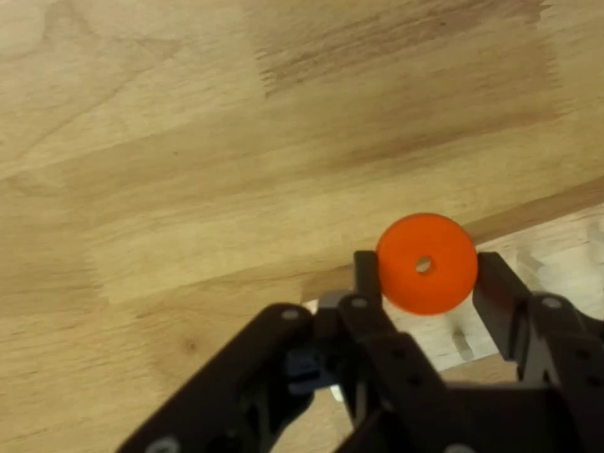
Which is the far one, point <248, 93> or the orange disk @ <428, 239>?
Point <248, 93>
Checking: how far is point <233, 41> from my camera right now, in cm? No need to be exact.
22 centimetres
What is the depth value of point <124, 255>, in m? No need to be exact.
0.24 metres
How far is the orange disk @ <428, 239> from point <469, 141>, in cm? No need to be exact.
8 centimetres
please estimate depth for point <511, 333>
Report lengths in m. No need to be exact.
0.13 metres
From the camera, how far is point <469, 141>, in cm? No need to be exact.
21 centimetres
